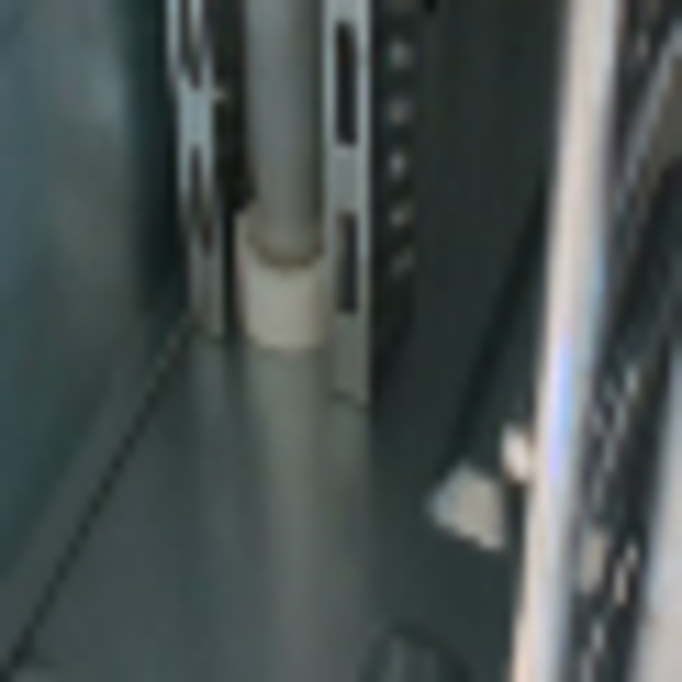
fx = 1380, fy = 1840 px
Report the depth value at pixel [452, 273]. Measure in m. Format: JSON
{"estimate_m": 0.221}
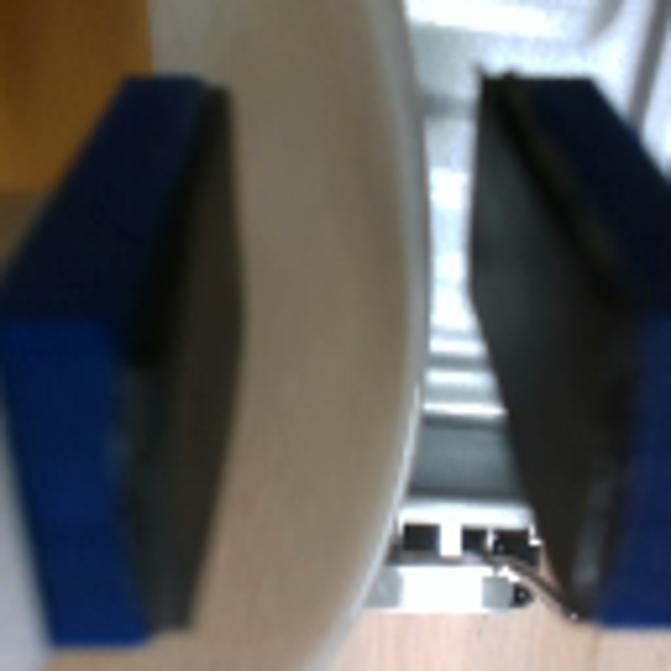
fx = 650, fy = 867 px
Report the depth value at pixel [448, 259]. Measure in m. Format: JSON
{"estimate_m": 0.227}
